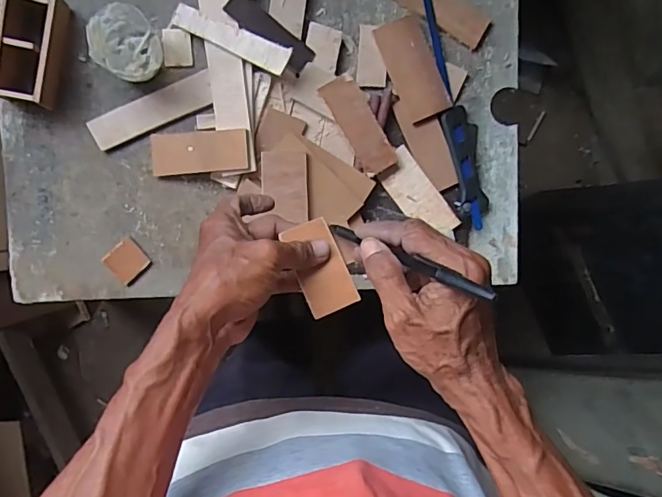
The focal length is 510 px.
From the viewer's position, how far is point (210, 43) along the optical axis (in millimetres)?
544

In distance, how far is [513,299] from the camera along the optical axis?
1.224 meters

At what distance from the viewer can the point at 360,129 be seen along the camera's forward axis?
55.3 centimetres

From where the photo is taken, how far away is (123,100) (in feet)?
1.822

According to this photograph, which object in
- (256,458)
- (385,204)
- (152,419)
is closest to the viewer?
(152,419)

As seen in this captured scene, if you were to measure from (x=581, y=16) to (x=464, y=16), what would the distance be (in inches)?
23.89

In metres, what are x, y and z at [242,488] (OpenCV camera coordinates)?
(-0.060, 0.162, 0.342)

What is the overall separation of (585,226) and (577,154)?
15.60 inches

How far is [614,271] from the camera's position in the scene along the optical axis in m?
0.794

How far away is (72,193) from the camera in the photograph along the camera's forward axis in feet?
1.834

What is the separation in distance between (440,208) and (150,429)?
0.391 meters

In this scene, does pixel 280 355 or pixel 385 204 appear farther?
pixel 280 355

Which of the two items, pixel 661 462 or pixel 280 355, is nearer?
pixel 280 355

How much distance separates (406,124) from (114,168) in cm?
32.8

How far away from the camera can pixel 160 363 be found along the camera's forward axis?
30.8cm

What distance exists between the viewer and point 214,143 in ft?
1.775

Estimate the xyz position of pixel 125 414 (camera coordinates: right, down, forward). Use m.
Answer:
(-0.120, 0.097, 0.295)

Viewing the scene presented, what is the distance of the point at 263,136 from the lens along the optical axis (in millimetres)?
551

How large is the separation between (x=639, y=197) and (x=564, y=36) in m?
0.551

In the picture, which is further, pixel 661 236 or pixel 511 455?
pixel 661 236

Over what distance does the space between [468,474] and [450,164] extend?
1.063 feet

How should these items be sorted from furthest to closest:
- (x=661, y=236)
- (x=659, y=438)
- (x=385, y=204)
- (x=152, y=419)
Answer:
(x=659, y=438)
(x=661, y=236)
(x=385, y=204)
(x=152, y=419)

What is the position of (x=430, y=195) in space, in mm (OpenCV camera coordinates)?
(113, -59, 574)
